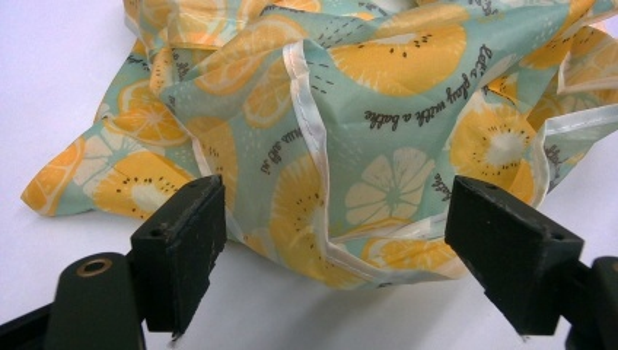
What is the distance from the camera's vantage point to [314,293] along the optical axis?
14.1 centimetres

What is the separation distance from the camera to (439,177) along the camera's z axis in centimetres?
14.7

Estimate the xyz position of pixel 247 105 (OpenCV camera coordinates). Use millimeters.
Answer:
(-23, -26, 116)

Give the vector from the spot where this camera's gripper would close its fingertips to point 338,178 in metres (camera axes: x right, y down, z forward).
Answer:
(0.001, -0.006, 0.001)

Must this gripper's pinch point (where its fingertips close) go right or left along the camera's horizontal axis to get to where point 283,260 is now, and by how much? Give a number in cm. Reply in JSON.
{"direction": "left", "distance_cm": 1.9}

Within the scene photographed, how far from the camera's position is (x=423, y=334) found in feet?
0.440

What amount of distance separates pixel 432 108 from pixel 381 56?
26mm

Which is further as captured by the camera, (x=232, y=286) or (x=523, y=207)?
(x=232, y=286)

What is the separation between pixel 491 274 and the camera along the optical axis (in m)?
0.079

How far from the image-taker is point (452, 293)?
142 millimetres

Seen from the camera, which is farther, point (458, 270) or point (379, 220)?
point (379, 220)

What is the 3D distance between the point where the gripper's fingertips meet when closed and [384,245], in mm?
33

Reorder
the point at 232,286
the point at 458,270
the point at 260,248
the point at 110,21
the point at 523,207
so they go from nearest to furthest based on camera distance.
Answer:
the point at 523,207 → the point at 458,270 → the point at 260,248 → the point at 232,286 → the point at 110,21

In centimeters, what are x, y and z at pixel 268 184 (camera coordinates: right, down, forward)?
(-1.4, 0.3, 11.1)

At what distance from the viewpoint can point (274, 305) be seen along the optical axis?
138 mm

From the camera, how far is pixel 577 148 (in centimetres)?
12.8

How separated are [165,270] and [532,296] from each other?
0.256 feet

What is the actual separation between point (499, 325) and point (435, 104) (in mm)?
101

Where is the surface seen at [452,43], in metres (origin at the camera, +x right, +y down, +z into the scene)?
(0.050, -0.046, 0.109)

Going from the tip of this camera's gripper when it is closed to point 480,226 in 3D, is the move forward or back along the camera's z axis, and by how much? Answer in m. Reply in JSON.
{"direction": "back", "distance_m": 0.031}

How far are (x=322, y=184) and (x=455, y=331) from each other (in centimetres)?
9.4

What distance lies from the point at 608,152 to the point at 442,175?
115 mm

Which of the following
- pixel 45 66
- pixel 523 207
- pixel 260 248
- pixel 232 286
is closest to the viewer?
pixel 523 207

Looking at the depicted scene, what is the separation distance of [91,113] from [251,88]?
134mm

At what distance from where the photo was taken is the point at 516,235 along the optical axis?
7.1cm

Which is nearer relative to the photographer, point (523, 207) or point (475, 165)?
point (523, 207)

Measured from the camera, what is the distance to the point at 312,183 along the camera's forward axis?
0.331 feet
